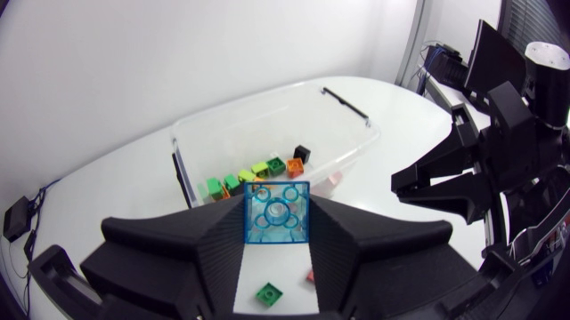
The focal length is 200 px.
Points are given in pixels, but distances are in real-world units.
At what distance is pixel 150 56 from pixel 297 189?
513 millimetres

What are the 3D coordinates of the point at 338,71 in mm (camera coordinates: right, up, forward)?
(289, 342, 864)

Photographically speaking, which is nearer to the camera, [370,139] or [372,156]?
[370,139]

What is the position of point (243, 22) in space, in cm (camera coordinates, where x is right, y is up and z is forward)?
(-9.4, 34.9, 49.5)

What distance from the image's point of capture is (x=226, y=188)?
1.204ft

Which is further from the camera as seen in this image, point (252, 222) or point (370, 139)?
point (370, 139)

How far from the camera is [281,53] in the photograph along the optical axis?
64.0 centimetres

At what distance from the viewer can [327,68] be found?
2.664 feet

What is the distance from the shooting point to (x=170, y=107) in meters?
0.531

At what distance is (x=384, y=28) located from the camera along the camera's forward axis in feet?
2.755

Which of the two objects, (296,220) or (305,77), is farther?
(305,77)

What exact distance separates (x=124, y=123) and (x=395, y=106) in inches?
36.59

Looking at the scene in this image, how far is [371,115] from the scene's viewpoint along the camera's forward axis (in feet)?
2.030

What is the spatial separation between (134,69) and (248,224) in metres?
0.517

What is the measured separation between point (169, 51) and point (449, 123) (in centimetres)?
104.7

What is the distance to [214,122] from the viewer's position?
12.39 inches

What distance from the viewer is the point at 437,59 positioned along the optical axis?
88.6 cm

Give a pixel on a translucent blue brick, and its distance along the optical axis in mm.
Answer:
(277, 206), 100 mm

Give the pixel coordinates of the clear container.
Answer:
(268,129)
